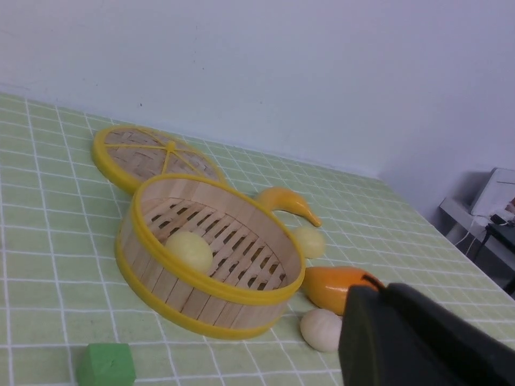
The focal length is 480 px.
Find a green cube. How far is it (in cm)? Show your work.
Pixel: (105, 369)
Edge pixels: (78, 364), (133, 364)
Size in the image = 133 − 78 = 55 px
Real size ≈ 4.6 cm
Distance = focal length × real size ÷ size in the image = 480 × 4.6 ÷ 55 = 40.1 cm
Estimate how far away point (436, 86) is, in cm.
106.5
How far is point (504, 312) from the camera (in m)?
0.86
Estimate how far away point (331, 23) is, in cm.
88.3
